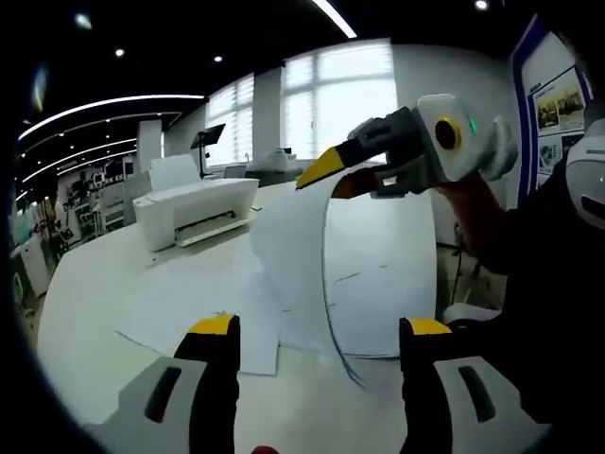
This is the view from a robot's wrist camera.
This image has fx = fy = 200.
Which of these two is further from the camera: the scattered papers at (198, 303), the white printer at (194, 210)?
the white printer

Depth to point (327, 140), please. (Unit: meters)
2.506m

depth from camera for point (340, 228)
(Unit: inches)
23.9in

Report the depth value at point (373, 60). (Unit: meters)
1.817m

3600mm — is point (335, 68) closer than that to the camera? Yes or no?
yes

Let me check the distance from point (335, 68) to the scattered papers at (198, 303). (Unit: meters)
2.970m

